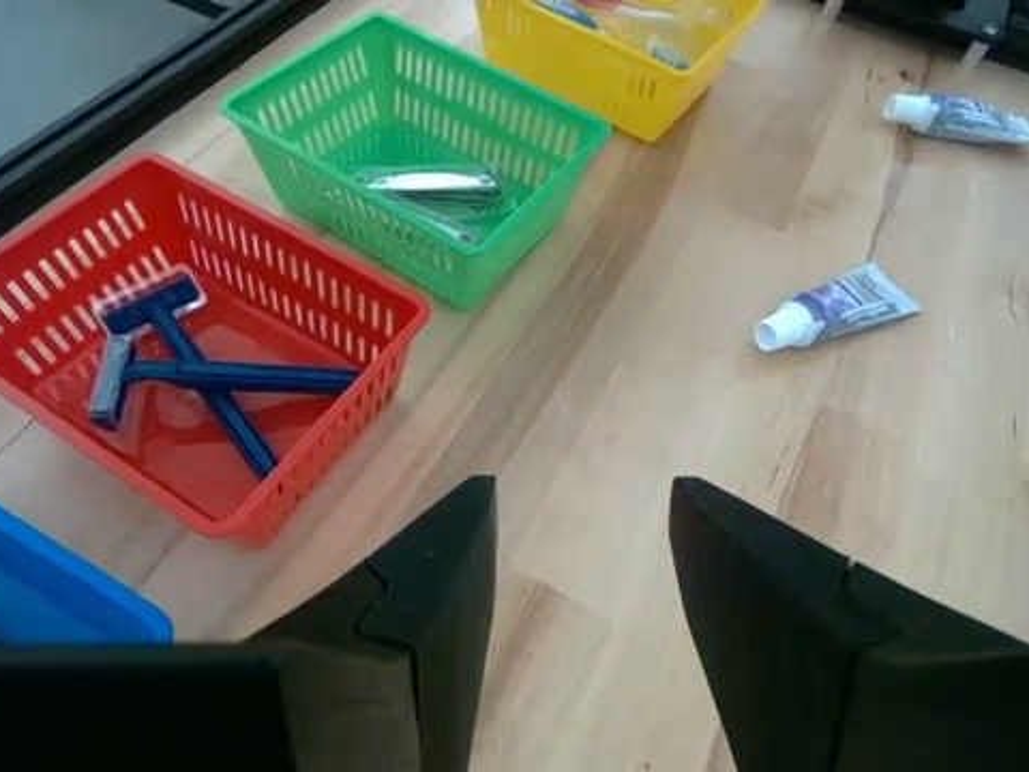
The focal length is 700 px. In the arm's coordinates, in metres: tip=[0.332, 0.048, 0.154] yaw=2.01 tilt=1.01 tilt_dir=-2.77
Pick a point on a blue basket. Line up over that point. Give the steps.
Blue basket: pixel (43, 599)
Spot straight below the gripper: (505, 732)
Offset right in the picture ≈ -0.164 m
Offset up in the picture ≈ 0.038 m
Picture right, in the arm's axes = (cos(yaw), sin(yaw)) = (cos(2.01), sin(2.01)) = (-0.425, 0.905)
Picture up, in the arm's axes = (-sin(yaw), cos(yaw)) = (-0.905, -0.425)
Move = offset right × picture right + offset up × picture up = -0.164 × (-0.425, 0.905) + 0.038 × (-0.905, -0.425) = (0.035, -0.165) m
Target = tip + move = (0.332, 0.048) + (0.035, -0.165) = (0.367, -0.117) m
Length of the move = √(0.035² + (-0.165)²) = 0.169 m
Lined up already (within 0.02 m)? 0.169 ≥ 0.02, so no
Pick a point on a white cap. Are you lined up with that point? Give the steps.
White cap: pixel (783, 331)
Spot straight below the gripper: (505, 732)
Offset right in the picture ≈ 0.126 m
Offset up in the picture ≈ 0.169 m
Picture right, in the arm's axes = (cos(yaw), sin(yaw)) = (cos(2.01), sin(2.01)) = (-0.425, 0.905)
Picture up, in the arm's axes = (-sin(yaw), cos(yaw)) = (-0.905, -0.425)
Move = offset right × picture right + offset up × picture up = 0.126 × (-0.425, 0.905) + 0.169 × (-0.905, -0.425) = (-0.206, 0.042) m
Target = tip + move = (0.332, 0.048) + (-0.206, 0.042) = (0.126, 0.090) m
Length of the move = √((-0.206)² + 0.042²) = 0.210 m
Lined up (within 0.02 m)? 0.210 ≥ 0.02, so no
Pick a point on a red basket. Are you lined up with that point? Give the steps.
Red basket: pixel (301, 309)
Spot straight below the gripper: (505, 732)
Offset right in the picture ≈ -0.094 m
Offset up in the picture ≈ 0.160 m
Picture right, in the arm's axes = (cos(yaw), sin(yaw)) = (cos(2.01), sin(2.01)) = (-0.425, 0.905)
Picture up, in the arm's axes = (-sin(yaw), cos(yaw)) = (-0.905, -0.425)
Move = offset right × picture right + offset up × picture up = -0.094 × (-0.425, 0.905) + 0.160 × (-0.905, -0.425) = (-0.105, -0.153) m
Target = tip + move = (0.332, 0.048) + (-0.105, -0.153) = (0.227, -0.105) m
Length of the move = √((-0.105)² + (-0.153)²) = 0.186 m
Lined up (within 0.02 m)? 0.186 ≥ 0.02, so no
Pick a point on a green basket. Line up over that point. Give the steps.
Green basket: pixel (382, 99)
Spot straight below the gripper: (505, 732)
Offset right in the picture ≈ -0.078 m
Offset up in the picture ≈ 0.318 m
Picture right, in the arm's axes = (cos(yaw), sin(yaw)) = (cos(2.01), sin(2.01)) = (-0.425, 0.905)
Picture up, in the arm's axes = (-sin(yaw), cos(yaw)) = (-0.905, -0.425)
Move = offset right × picture right + offset up × picture up = -0.078 × (-0.425, 0.905) + 0.318 × (-0.905, -0.425) = (-0.255, -0.206) m
Target = tip + move = (0.332, 0.048) + (-0.255, -0.206) = (0.077, -0.158) m
Length of the move = √((-0.255)² + (-0.206)²) = 0.328 m
Lined up already (within 0.02 m)? 0.328 ≥ 0.02, so no
